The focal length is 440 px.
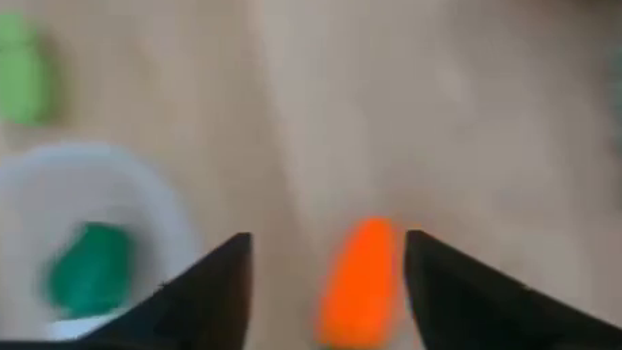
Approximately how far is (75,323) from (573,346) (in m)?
0.299

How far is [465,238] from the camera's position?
243 millimetres

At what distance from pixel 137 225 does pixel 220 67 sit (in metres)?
0.113

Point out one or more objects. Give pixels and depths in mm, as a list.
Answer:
- carrot (361,284): 220 mm

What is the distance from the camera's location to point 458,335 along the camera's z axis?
80 mm

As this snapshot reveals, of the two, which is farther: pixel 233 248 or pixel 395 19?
pixel 395 19

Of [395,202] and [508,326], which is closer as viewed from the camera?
[508,326]

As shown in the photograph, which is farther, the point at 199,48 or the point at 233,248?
the point at 199,48

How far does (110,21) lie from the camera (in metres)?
0.282

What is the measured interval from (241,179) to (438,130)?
4.60 inches

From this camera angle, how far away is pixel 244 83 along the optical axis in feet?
0.873

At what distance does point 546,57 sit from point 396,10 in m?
0.084

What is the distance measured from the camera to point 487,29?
0.245 meters

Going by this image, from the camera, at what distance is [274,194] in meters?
0.261

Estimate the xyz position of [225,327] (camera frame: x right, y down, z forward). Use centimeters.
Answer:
(-1.5, 2.7, 7.6)

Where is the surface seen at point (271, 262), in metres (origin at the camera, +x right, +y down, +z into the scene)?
(-0.024, 0.052, 0.260)

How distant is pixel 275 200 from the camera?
0.261 meters

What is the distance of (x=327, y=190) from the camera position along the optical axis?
25.6 cm
